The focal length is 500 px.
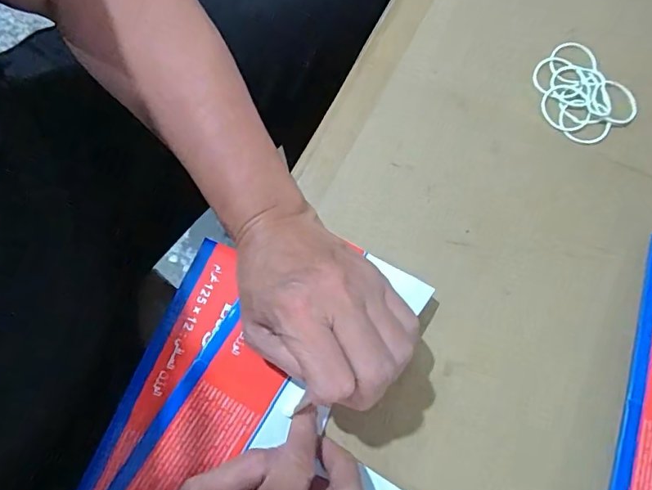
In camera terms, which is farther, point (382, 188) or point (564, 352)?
point (382, 188)

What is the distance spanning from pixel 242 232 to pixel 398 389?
0.136 meters

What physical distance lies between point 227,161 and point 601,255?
0.249m

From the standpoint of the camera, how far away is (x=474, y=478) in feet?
0.980

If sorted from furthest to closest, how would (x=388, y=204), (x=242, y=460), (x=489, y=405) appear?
(x=388, y=204) → (x=489, y=405) → (x=242, y=460)

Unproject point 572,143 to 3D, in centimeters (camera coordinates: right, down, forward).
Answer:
(17.6, -7.3, 35.9)

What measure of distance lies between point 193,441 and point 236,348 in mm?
57

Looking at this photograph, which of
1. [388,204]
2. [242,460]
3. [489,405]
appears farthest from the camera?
[388,204]

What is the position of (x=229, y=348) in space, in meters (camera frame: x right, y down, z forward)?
(-0.058, 0.063, 0.304)

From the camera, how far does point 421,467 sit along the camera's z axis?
0.982 feet

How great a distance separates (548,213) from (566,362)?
98 mm

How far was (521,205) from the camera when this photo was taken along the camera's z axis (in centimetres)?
34.5

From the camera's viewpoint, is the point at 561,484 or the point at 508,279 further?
the point at 508,279

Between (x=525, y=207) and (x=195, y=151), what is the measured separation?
222 millimetres

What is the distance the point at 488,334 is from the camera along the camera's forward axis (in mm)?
322

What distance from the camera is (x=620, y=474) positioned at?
291 mm

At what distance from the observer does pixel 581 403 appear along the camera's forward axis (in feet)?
1.005

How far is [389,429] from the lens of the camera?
12.06 inches

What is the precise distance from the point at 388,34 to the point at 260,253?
210mm

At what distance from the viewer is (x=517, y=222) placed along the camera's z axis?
1.122 ft

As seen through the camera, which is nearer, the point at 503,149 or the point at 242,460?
the point at 242,460

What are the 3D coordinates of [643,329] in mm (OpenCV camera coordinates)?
(197, 52, 314)

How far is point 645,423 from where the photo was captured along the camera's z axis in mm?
296
